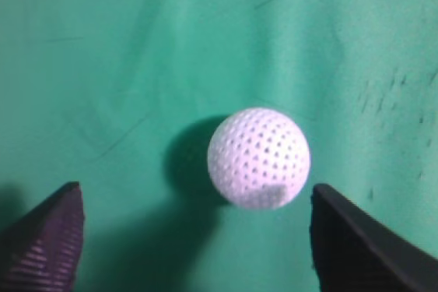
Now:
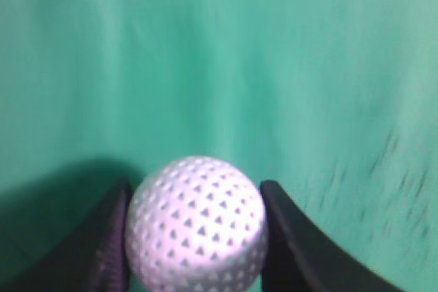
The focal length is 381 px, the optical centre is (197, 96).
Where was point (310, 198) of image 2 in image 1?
[369, 101]
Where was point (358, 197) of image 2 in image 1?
[417, 103]
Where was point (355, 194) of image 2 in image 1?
[414, 100]
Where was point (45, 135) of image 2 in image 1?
[123, 27]
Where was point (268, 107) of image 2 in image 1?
[335, 10]
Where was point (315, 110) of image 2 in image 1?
[380, 15]
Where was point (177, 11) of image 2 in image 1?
out of view
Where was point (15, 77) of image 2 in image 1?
out of view
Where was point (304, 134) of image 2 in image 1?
[368, 38]
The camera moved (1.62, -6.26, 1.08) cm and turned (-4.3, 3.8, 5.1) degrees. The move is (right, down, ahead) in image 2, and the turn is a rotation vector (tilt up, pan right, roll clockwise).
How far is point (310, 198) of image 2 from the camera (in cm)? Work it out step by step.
In image 1: (369, 101)
Lens distortion: small
Without the rotation = (369, 101) rotated by (4.3, -3.8, -5.1) degrees = (338, 59)
Parallax in y = 59 - 198 = -139 px
Pixels from centre = 59 - 96 = -37 px
Depth = (focal length * move down - pixels from centre * move ahead) / parallax = (381 * (-6.26) - (-37) * 1.08) / (-139) = (-2385.06 - (-39.96)) / (-139) = -2345.1 / (-139) = 16.9 cm
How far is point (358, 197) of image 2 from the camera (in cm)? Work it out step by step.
In image 1: (417, 103)
Lens distortion: small
Without the rotation = (417, 103) rotated by (4.3, -3.8, -5.1) degrees = (384, 57)
Parallax in y = 57 - 197 = -140 px
Pixels from centre = 57 - 96 = -39 px
Depth = (focal length * move down - pixels from centre * move ahead) / parallax = (381 * (-6.26) - (-39) * 1.08) / (-140) = (-2385.06 - (-42.12)) / (-140) = -2342.94 / (-140) = 16.7 cm
